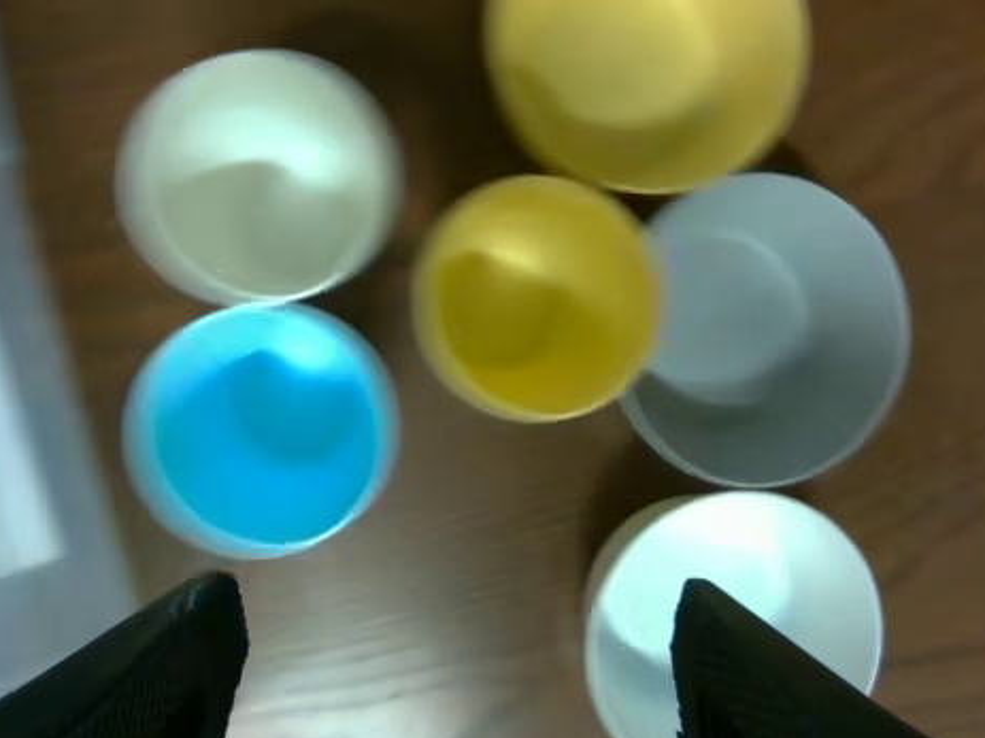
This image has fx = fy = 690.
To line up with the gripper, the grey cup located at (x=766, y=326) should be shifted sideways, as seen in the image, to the left.
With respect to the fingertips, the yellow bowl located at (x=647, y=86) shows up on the right side of the frame.
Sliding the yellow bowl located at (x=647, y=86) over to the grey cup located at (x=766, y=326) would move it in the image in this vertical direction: down.
